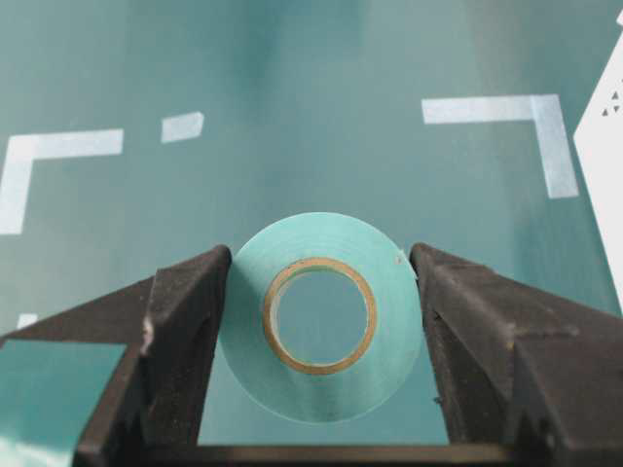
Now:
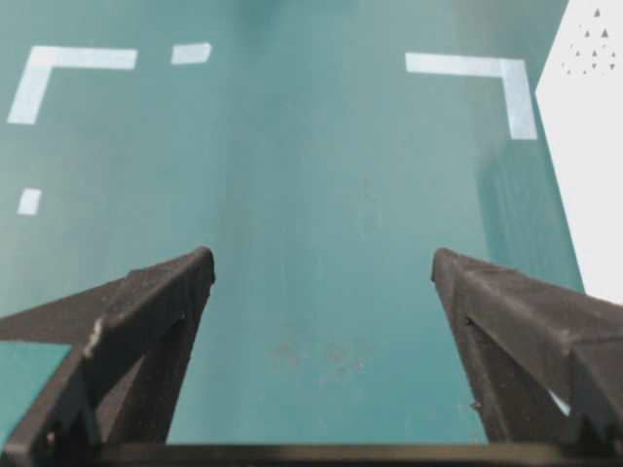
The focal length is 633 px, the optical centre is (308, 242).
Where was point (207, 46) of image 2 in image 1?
[200, 115]
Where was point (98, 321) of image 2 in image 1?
on the gripper
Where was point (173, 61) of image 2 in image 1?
[164, 139]
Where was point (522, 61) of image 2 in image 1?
[555, 97]
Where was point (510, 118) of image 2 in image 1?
[546, 171]
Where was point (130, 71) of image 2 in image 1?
[118, 155]
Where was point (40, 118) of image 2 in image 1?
[26, 221]
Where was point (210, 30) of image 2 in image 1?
[201, 97]
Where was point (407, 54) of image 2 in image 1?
[423, 103]
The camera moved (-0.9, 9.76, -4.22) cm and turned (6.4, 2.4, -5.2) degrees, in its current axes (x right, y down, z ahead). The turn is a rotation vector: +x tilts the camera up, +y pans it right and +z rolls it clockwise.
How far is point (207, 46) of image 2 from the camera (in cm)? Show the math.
Match in image 1: (200, 115)
Lens distortion: small
With the camera's turn undone = (200, 115) rotated by (-6.4, -2.4, 5.2) degrees = (183, 176)
Shift in y = 176 - 46 = 130 px
Pixels from centre = 176 - 242 = -66 px
Depth = (focal length · move down - pixels from centre · move ahead) / shift = (633 · 9.76 - (-66) · (-4.22)) / 130 = (6178.08 - 278.52) / 130 = 5899.56 / 130 = 45.4 cm
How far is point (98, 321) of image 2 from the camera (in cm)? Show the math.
Match in image 1: it moves with the camera, so can't triangulate
Depth by eye ≈ 9.9 cm
